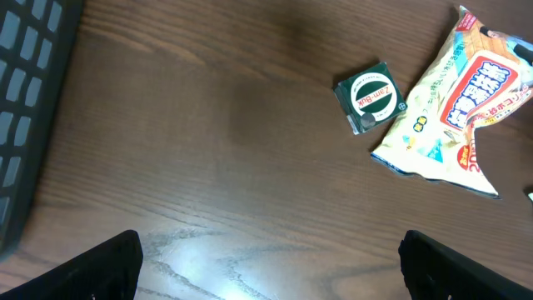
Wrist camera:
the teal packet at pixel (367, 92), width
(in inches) 2.6
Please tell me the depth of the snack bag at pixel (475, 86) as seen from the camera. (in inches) 11.3
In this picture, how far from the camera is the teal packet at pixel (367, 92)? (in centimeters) 30.4
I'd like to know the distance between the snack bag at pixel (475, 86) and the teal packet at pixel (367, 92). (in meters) 0.112
